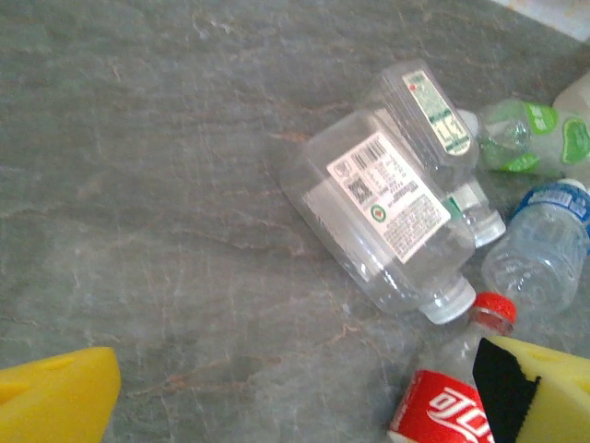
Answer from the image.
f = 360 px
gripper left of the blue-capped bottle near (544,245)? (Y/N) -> Y.
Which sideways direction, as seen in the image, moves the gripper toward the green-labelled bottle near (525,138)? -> right
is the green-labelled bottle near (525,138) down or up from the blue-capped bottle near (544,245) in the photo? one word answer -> up
